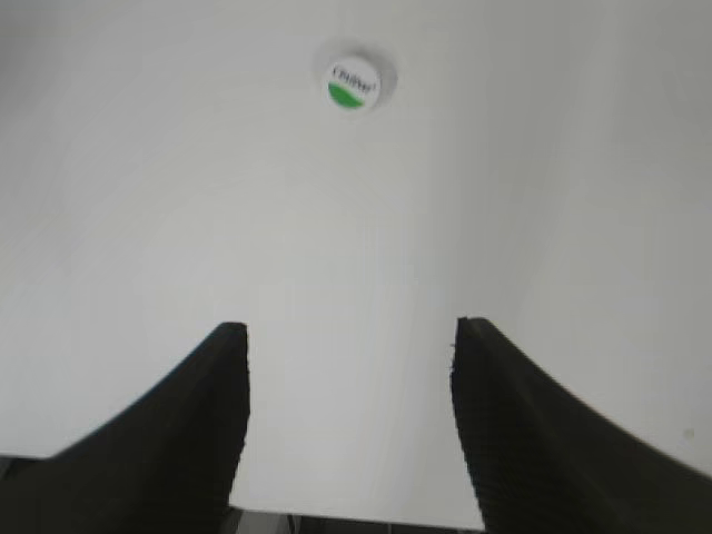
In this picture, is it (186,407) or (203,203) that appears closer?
(186,407)

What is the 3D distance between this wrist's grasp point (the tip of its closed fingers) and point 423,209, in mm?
192

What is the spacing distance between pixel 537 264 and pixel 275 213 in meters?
0.151

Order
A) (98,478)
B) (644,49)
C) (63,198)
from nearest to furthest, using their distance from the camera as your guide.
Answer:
(98,478) < (644,49) < (63,198)

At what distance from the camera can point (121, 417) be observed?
0.081 metres

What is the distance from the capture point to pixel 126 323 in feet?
1.070

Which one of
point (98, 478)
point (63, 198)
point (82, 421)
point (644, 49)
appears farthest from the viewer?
point (82, 421)

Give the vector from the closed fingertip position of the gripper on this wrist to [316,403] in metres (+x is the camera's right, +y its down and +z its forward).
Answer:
(-0.025, 0.070, 0.213)

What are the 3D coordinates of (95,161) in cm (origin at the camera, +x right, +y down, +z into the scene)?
(-14.6, -4.7, 30.5)

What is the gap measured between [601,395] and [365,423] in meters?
0.141

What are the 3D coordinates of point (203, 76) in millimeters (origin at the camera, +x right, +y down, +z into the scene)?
(-83, -91, 292)

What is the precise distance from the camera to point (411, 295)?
31.5 cm

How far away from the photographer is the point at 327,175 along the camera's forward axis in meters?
0.301

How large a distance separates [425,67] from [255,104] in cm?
9.2

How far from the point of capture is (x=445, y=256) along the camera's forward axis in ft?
1.014

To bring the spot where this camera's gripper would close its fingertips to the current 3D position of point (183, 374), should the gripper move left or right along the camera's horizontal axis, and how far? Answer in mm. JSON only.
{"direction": "left", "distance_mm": 28}

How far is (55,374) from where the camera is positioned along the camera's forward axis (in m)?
0.335

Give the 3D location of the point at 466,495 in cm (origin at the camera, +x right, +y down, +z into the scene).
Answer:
(6.8, 15.6, 34.5)

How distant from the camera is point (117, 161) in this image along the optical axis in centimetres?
30.4

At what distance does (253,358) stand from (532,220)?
181mm

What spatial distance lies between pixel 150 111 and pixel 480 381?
258 mm

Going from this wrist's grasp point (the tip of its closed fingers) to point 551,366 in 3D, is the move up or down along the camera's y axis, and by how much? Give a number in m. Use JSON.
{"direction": "down", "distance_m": 0.045}

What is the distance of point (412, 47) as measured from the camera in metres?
0.284

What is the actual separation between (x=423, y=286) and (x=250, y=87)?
145mm

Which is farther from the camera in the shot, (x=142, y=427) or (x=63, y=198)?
(x=63, y=198)

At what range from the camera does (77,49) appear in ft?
0.956

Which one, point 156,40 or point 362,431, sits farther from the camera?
point 362,431
